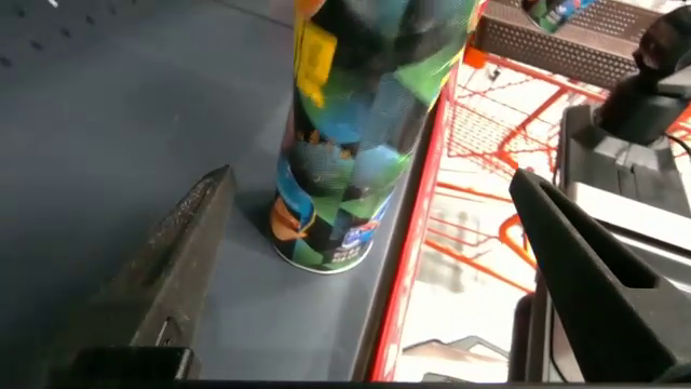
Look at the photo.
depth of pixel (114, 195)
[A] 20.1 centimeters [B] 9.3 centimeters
A

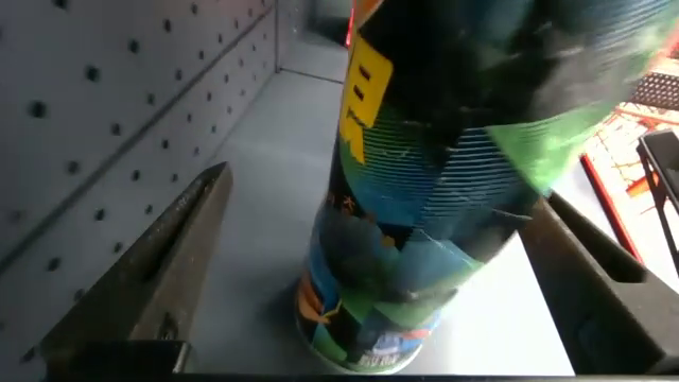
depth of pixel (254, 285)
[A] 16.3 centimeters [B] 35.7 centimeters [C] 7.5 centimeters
A

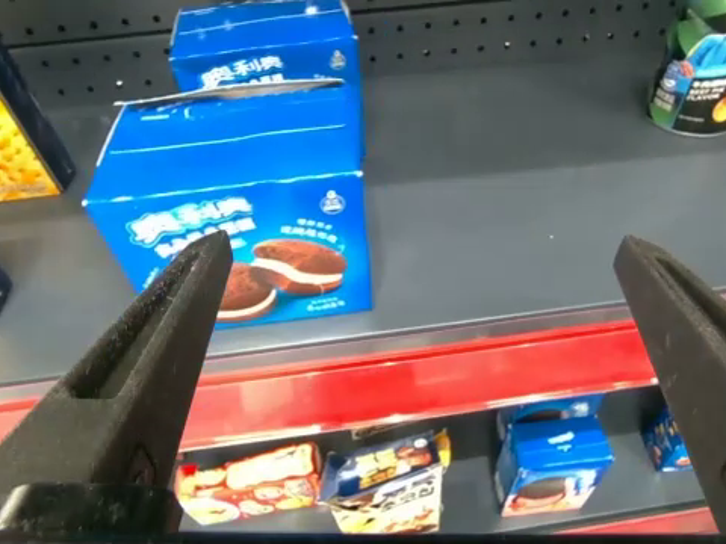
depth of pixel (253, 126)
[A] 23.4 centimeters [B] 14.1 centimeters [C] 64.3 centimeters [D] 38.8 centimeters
A

